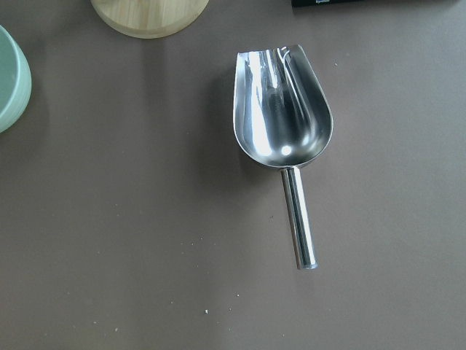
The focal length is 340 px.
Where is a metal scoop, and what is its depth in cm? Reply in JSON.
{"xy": [282, 110], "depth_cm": 35.5}
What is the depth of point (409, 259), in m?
0.353
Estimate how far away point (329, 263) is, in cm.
35.5
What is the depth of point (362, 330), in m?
0.346
